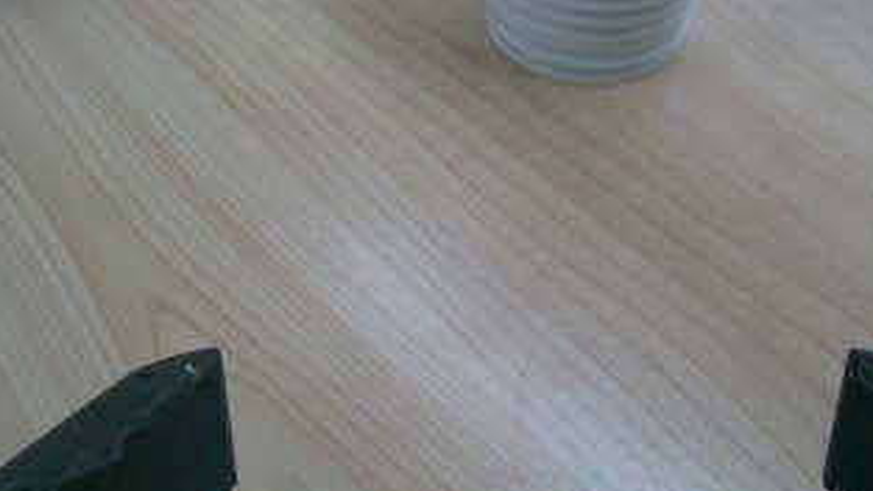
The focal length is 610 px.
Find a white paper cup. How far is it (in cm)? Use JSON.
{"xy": [587, 40], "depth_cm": 19.0}
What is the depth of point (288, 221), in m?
0.18
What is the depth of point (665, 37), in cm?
19.8
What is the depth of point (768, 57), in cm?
21.1
